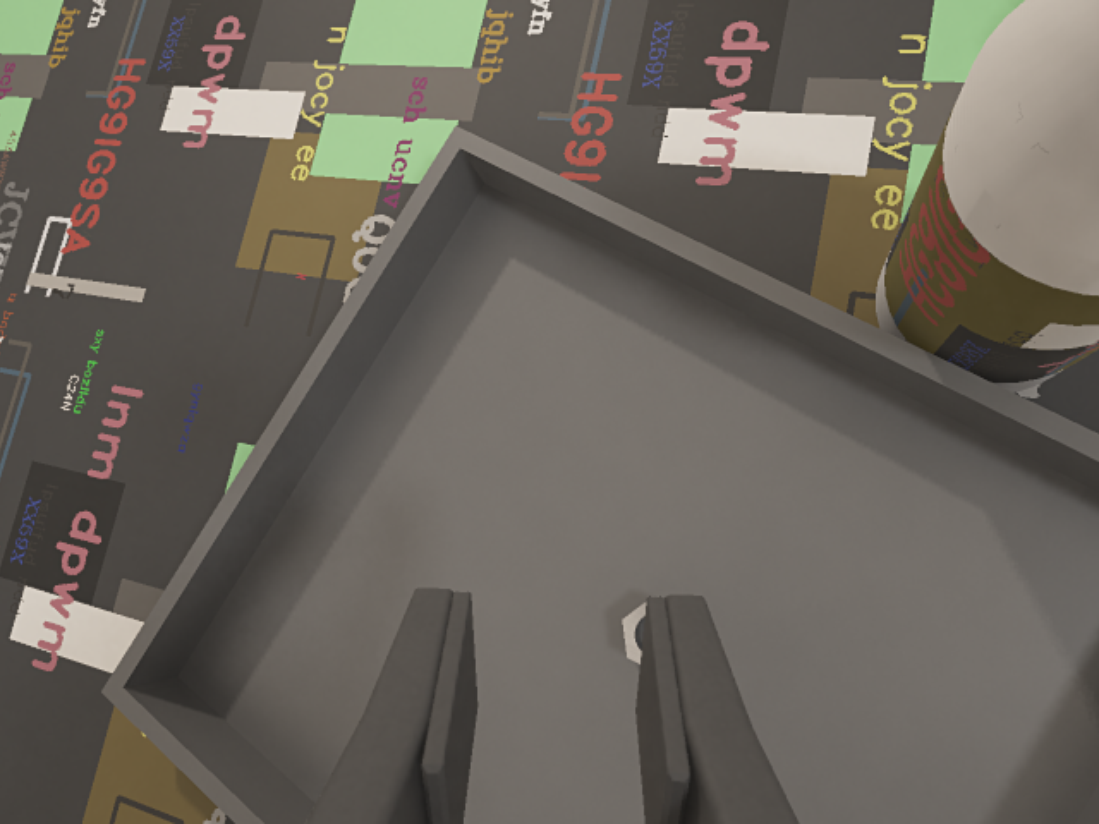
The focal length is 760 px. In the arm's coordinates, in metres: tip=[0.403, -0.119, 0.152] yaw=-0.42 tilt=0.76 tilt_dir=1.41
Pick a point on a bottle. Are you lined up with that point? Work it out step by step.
Bottle: at (1084, 182)
Where the gripper would land if it went straight down: (662, 603)
Error right in the picture ≈ 0.066 m
Error up in the picture ≈ 0.062 m
Picture right, in the arm's axes = (cos(yaw), sin(yaw)) = (cos(-0.42), sin(-0.42)) = (0.913, -0.408)
Picture up, in the arm's axes = (-sin(yaw), cos(yaw)) = (0.408, 0.913)
Move = error right × picture right + error up × picture up = 0.066 × (0.913, -0.408) + 0.062 × (0.408, 0.913) = (0.086, 0.030) m
New position = tip + move = (0.403, -0.119) + (0.086, 0.030) = (0.489, -0.089) m
Distance to move = √(0.086² + 0.030²) = 0.091 m
Lined up (within 0.02 m)? 0.091 ≥ 0.02, so no
